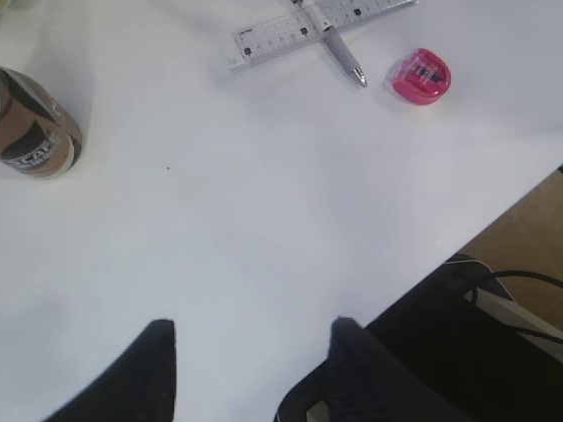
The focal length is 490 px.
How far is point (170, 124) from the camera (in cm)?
39.9
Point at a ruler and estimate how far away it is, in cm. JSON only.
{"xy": [260, 42], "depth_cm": 40.8}
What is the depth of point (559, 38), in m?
0.415
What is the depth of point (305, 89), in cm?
40.5
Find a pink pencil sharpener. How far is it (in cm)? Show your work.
Pixel: (424, 77)
Endpoints: (404, 61), (439, 96)
Size in the image = √((439 − 404)² + (96 − 61)²) = 49 px
Real size ≈ 4.0 cm
Distance = focal length × real size / size in the image = 490 × 4.0 / 49 = 40.0 cm
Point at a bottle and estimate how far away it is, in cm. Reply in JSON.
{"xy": [0, 109], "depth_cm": 28.0}
